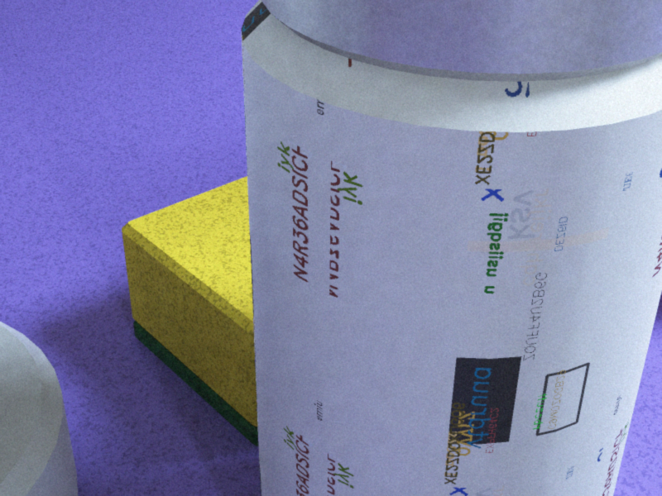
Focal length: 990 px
Input: Could you work out the distance between the surface at (x=200, y=183) and the surface at (x=194, y=317), in m?
Output: 0.125
Input: Camera-to-surface at (x=610, y=202) range, in m?
Output: 0.142
Input: What's the z-distance of the surface at (x=97, y=175) from the camera, in m?
Output: 0.380
Input: whats closer to the camera the surface at (x=70, y=493) or the surface at (x=276, y=236)
Output: surface at (x=276, y=236)
Input: From this vantage point, how far off is the surface at (x=200, y=183), in m?
Output: 0.376
